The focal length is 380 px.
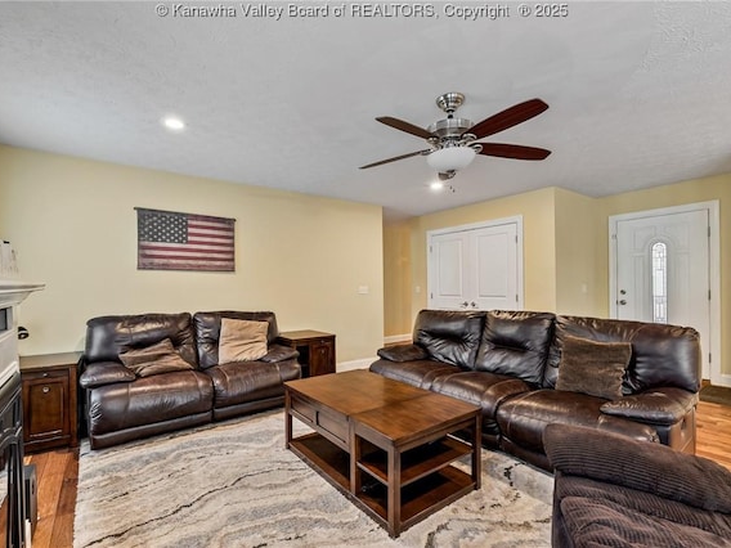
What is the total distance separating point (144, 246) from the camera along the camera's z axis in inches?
153

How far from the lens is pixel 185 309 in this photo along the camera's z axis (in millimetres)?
4151

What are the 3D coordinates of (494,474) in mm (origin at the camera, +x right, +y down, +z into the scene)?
(812, 1258, 2398)

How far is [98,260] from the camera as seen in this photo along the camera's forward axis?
366cm

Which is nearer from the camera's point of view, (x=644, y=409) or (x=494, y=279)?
(x=644, y=409)

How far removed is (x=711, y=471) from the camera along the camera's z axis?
1.38 meters

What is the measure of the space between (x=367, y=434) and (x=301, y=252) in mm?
3337

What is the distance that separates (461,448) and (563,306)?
3403mm

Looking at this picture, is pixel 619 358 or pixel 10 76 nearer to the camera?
pixel 10 76

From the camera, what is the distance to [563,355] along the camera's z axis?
111 inches

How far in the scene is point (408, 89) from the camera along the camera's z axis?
2300 mm

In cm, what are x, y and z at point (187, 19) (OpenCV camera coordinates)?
(-80, -115, 170)

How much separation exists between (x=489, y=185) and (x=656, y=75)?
8.28 feet

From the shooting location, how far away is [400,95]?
7.81ft

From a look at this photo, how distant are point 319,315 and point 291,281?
2.11ft

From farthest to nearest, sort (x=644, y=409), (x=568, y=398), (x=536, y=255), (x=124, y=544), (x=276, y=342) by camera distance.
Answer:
(x=536, y=255) > (x=276, y=342) > (x=568, y=398) > (x=644, y=409) > (x=124, y=544)

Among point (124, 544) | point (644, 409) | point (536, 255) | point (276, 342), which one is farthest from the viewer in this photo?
point (536, 255)

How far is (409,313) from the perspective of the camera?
25.0 feet

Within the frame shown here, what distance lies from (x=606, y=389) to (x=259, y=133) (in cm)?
310

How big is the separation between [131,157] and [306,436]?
3.00 m

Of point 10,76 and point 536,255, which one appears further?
point 536,255

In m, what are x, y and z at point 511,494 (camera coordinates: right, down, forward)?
(0.83, 1.26, 2.18)

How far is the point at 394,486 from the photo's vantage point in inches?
72.0
